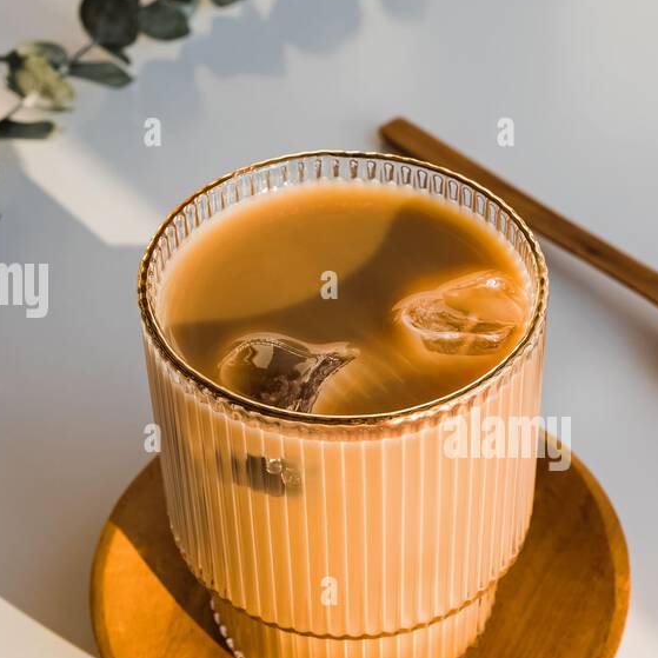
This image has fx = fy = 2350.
> What's the end-to-end length of the gold rim of glass?
0.075 m
> Distance of the spoon handle from the lens?
0.600 m
> What's the range from the camera to the ice cube near 281,370?
0.441 m
> Tell me how long the ice cube near 281,370 is, end to end.
0.026 m
